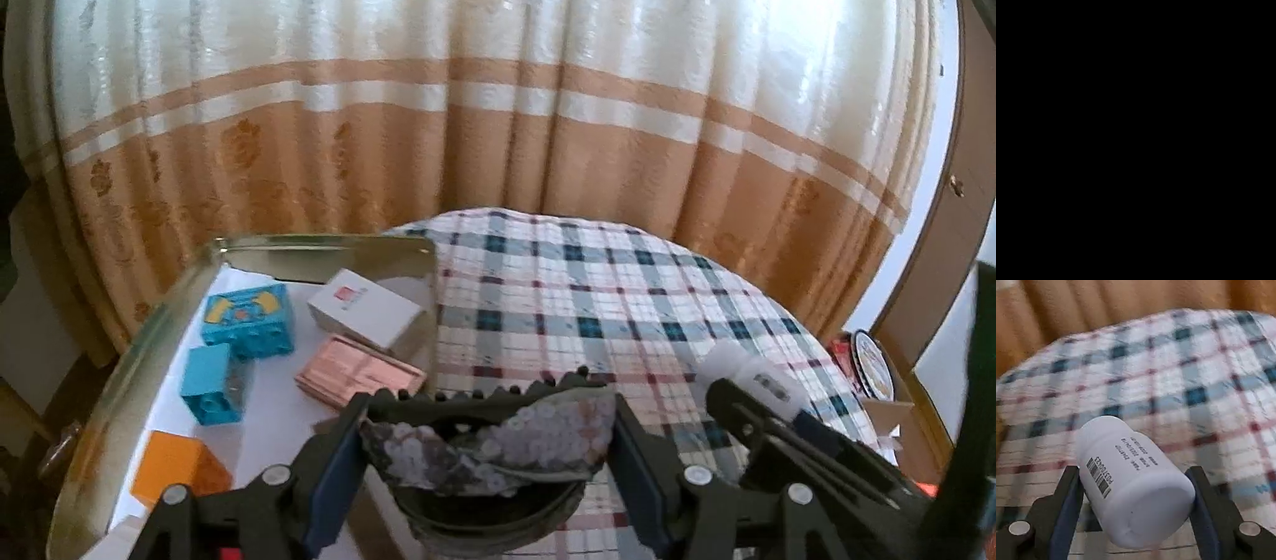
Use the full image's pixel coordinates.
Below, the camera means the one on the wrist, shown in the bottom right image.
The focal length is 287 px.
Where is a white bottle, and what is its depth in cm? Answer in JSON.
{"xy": [1133, 483], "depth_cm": 8.6}
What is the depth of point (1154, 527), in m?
0.10
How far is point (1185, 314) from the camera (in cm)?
37.1
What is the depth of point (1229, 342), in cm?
29.5
